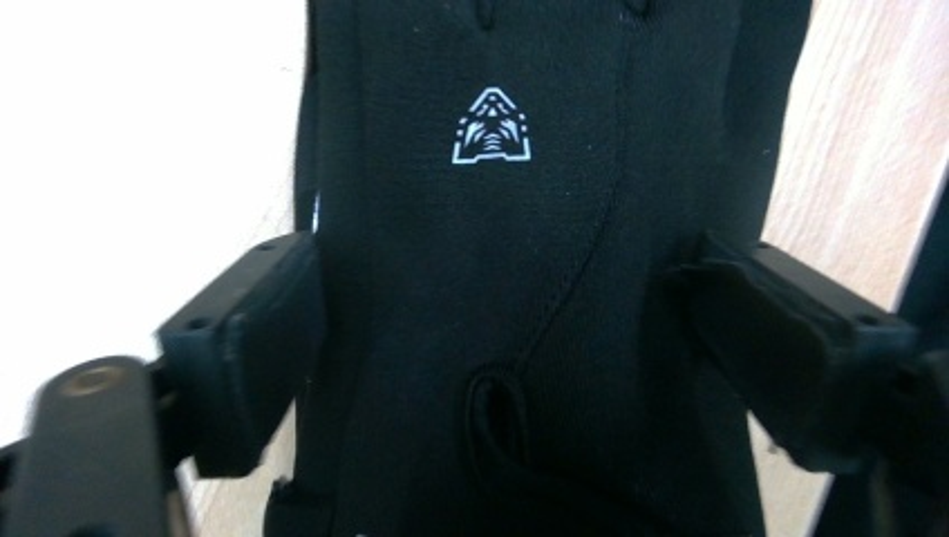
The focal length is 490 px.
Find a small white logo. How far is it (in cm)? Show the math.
Pixel: (493, 139)
Edges: (486, 88), (491, 157)
Size in the image = sqrt((491 - 486)^2 + (157 - 88)^2) = 69 px
True size: about 1.3 cm
Depth = focal length * true size / size in the image = 490 * 1.3 / 69 = 9.2 cm
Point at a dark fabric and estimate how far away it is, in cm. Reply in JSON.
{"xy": [518, 410], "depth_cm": 9.2}
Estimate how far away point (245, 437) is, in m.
0.062
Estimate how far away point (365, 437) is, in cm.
9.1
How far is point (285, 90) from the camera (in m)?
0.105
